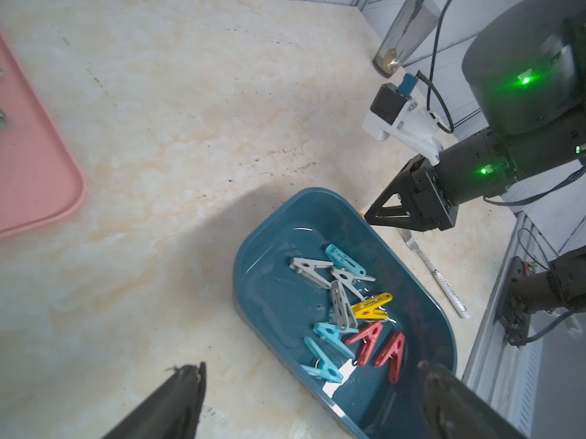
in-plane offset from the tool axis to the light blue clothespin at pixel [324, 371]: Right 2.1 cm, down 13.9 cm.
tool tip to the light blue clothespin at pixel [324, 371] along axis: 9.6 cm.
the yellow clothespin at pixel [366, 310] lateral offset from jaws: Right 7.4 cm.
forward gap from the fingertips along the gripper's pointing direction to the yellow clothespin at pixel [366, 310]: 15.6 cm.
